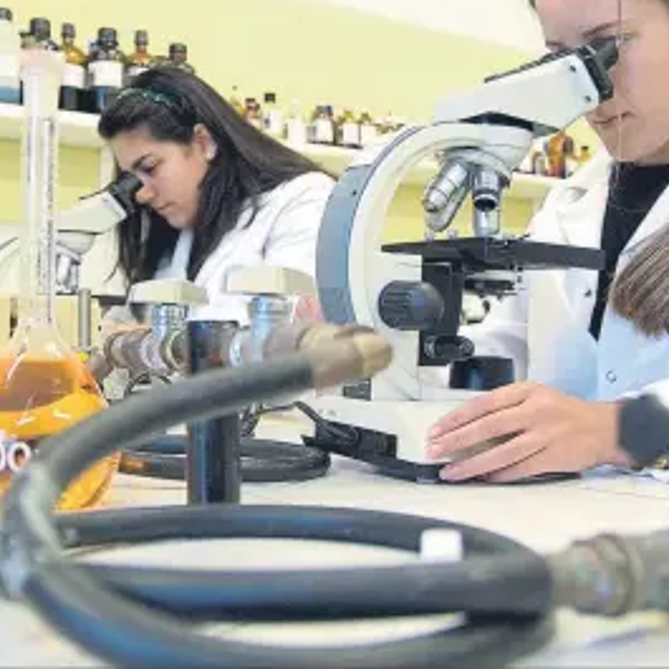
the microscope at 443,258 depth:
1.23 m
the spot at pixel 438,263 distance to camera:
1.23 m
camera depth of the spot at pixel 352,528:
0.85 m
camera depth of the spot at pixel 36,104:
0.98 m
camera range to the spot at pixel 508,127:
1.23 m
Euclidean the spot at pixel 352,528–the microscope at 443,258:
0.42 m
